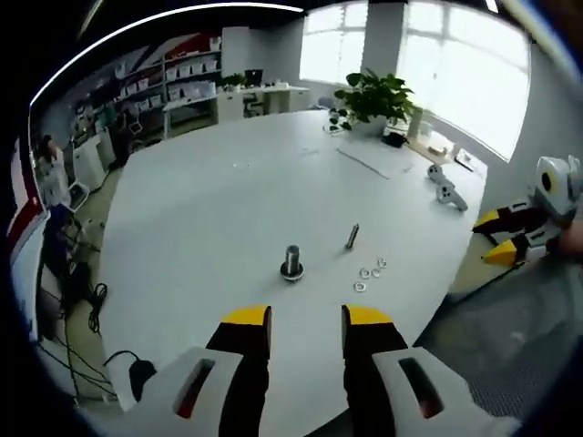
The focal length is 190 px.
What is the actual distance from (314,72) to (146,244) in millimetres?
4501

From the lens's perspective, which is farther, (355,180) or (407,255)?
(355,180)

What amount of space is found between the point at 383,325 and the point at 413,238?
36.8cm

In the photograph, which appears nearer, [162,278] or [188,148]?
[162,278]

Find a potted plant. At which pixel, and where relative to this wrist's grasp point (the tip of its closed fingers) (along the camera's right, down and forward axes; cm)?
[375, 94], offset (36.2, -67.4, 61.4)

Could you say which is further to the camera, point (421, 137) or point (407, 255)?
point (421, 137)

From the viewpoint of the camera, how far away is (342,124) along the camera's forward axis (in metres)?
0.780

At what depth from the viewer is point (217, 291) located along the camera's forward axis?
0.882 feet

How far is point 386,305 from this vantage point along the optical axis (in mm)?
271

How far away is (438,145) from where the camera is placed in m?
1.042

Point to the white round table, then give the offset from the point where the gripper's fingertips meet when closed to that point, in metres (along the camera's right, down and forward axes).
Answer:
[228,200], offset (-0.170, -0.101, 0.304)

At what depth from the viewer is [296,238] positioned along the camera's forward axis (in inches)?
14.18

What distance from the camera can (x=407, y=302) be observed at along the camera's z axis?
27.2 centimetres

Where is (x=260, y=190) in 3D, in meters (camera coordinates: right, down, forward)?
(-0.103, -0.078, 0.463)

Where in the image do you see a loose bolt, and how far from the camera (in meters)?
(352, 236), 0.325 meters

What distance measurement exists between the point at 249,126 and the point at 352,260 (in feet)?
2.816

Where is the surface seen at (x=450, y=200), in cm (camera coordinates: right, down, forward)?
(47.1, -6.8, 47.7)

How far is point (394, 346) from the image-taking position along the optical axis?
65mm

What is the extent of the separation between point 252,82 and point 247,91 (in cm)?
79.2

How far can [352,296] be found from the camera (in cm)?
28.2
